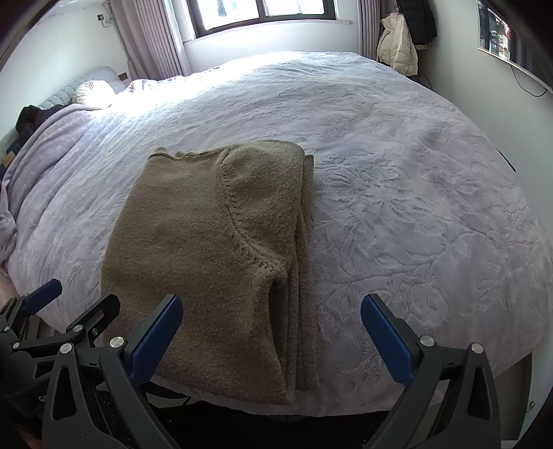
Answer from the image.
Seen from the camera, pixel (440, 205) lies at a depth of 19.1 centimeters.
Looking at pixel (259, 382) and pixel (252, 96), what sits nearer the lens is pixel (259, 382).
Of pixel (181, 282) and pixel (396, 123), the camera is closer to pixel (181, 282).
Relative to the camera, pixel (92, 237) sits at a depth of 26.6 centimeters.
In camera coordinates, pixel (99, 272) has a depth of 22.2 centimeters.
